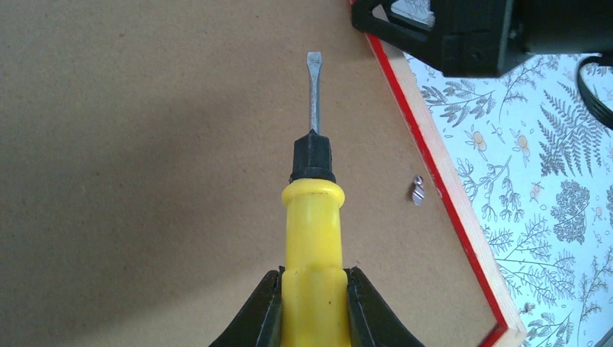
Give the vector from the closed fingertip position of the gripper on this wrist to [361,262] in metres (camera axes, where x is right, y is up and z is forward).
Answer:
(0.032, -0.022, 0.099)

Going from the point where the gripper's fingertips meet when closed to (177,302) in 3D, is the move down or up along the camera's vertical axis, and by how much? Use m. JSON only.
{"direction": "down", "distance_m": 0.029}

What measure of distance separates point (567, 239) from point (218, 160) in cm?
31.6

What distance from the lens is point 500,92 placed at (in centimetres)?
27.8

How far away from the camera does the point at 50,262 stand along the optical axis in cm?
13.4

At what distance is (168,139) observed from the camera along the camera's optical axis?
15.7cm

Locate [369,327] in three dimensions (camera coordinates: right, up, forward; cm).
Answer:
(1.2, -2.9, 5.9)

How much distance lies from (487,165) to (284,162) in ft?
0.588

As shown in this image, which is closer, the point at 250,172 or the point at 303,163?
the point at 303,163

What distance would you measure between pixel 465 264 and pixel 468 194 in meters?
0.053

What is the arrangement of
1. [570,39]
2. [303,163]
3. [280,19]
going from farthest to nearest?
[280,19] → [570,39] → [303,163]

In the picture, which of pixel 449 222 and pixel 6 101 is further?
pixel 449 222

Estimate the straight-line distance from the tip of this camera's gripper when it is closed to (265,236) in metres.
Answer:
0.079

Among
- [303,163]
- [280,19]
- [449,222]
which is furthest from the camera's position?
[449,222]

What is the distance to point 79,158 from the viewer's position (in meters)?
0.142

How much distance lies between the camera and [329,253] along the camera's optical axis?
82mm

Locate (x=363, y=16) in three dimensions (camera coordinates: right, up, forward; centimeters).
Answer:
(3.6, 10.0, 19.9)

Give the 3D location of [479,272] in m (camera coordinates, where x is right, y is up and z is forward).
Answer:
(0.128, -0.074, 0.231)

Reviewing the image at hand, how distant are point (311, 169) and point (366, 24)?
147mm

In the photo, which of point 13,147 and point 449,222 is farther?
point 449,222

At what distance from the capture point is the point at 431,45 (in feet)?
0.535

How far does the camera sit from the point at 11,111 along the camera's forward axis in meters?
0.135

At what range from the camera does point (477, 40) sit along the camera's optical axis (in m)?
0.136

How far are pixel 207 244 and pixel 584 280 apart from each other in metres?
0.334

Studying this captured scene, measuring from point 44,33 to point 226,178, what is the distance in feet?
0.347

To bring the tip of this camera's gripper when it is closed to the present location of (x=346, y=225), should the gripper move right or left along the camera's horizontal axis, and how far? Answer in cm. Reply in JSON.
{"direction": "right", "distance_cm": 2.2}

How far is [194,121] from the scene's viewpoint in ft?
0.532
